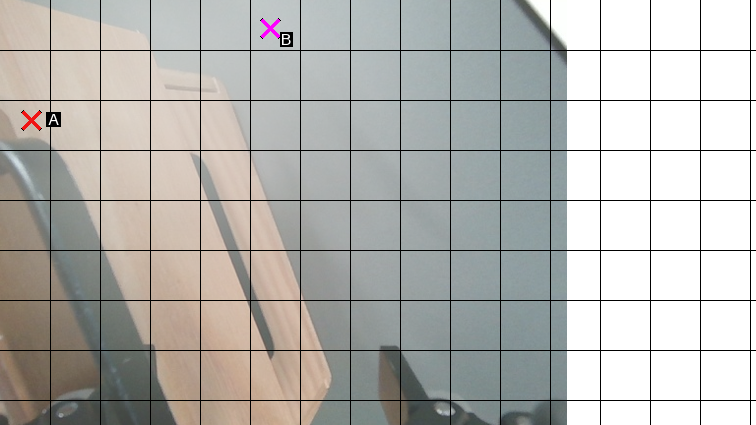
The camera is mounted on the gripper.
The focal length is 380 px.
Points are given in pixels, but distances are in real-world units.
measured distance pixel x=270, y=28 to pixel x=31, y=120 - 25.8 cm
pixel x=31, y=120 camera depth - 14.7 cm
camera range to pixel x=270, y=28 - 35.1 cm
